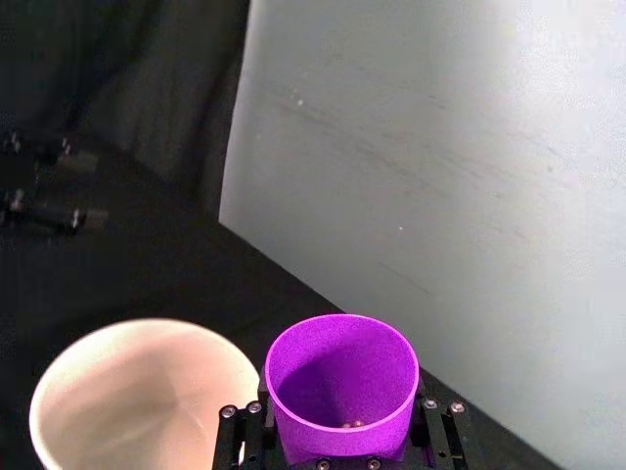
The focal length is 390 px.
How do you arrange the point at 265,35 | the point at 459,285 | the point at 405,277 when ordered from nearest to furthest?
1. the point at 459,285
2. the point at 405,277
3. the point at 265,35

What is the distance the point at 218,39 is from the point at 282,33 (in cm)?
13.7

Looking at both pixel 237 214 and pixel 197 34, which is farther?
pixel 237 214

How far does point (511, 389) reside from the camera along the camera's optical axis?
698 millimetres

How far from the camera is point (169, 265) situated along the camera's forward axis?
0.486m

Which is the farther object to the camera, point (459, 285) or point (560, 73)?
point (459, 285)

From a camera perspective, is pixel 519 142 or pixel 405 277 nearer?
pixel 519 142

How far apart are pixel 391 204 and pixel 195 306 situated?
18.00 inches

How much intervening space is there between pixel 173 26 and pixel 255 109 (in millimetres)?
234

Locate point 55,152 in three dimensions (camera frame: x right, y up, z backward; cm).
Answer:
(-24.5, 7.9, -36.4)

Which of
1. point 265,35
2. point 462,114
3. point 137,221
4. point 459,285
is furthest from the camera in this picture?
point 265,35

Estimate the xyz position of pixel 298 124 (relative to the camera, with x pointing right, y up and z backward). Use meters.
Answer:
(-0.030, 0.243, -0.846)

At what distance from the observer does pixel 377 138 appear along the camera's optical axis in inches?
29.57

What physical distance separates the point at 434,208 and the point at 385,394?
60.1cm

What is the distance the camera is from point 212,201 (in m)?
0.905

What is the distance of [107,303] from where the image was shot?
40.0 centimetres

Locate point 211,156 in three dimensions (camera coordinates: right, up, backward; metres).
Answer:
(-0.226, 0.178, -0.865)

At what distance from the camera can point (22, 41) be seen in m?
0.660

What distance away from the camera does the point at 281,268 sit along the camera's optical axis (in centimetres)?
55.8

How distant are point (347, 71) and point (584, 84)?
399 mm

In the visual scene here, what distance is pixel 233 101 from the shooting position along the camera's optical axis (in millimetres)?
828

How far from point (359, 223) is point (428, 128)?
0.231 m

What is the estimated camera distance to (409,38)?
686 millimetres
